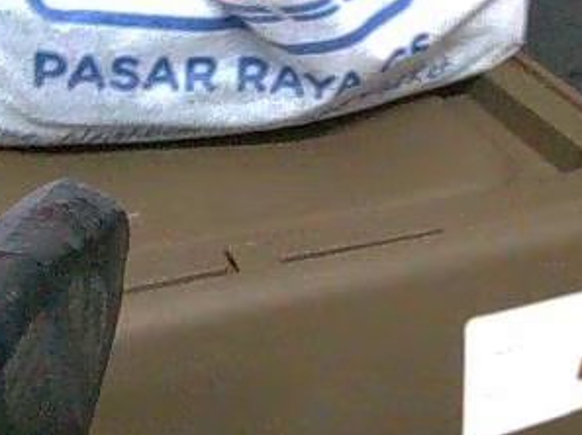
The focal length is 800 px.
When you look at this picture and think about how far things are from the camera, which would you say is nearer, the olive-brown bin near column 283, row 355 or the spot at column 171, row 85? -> the olive-brown bin near column 283, row 355
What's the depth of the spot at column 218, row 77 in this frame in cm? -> 32.5 centimeters
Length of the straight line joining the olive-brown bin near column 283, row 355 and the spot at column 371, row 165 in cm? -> 11.1 centimeters
